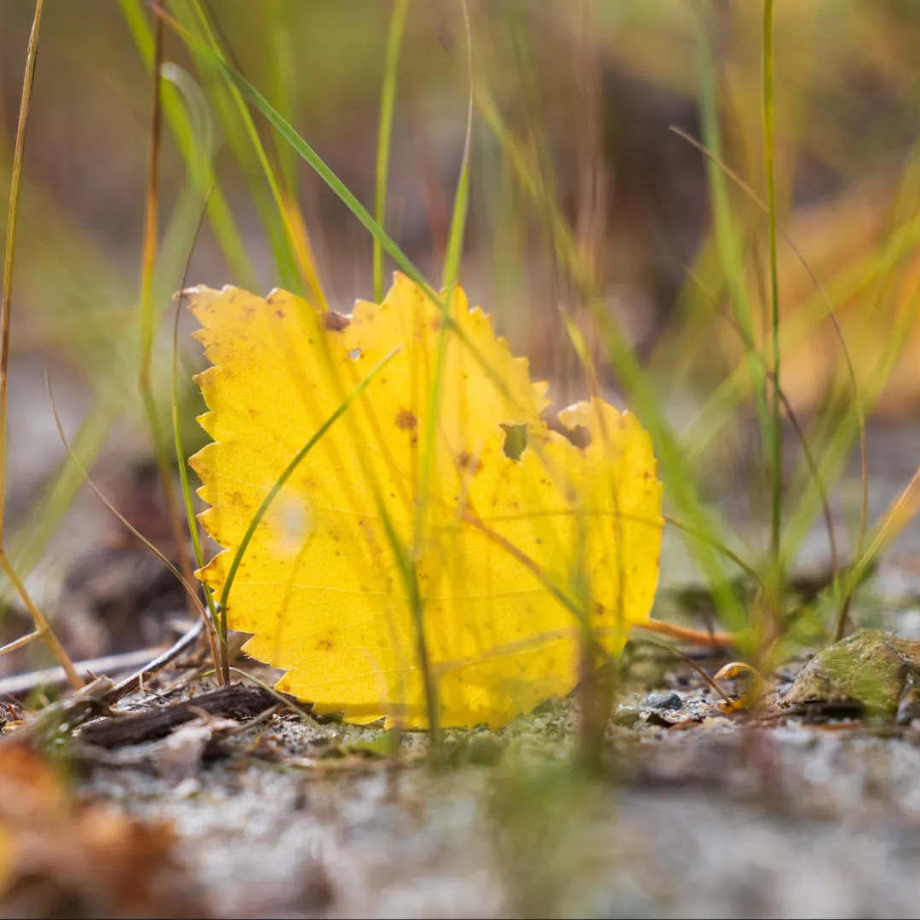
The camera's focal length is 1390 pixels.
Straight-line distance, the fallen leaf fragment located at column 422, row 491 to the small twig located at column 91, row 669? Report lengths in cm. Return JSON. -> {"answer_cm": 4.3}
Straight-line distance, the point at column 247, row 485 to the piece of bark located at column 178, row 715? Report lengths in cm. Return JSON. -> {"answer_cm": 1.9}
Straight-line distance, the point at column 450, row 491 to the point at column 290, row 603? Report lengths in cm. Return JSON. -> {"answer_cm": 1.6}
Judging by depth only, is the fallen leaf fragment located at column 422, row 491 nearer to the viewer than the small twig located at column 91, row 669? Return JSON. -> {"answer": true}
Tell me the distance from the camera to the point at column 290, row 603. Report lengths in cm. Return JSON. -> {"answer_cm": 11.2}
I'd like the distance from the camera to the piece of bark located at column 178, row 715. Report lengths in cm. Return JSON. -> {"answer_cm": 10.8}
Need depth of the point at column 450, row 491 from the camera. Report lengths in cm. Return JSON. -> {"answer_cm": 11.2}
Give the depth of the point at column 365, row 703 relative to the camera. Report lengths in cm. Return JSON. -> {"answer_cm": 11.1}
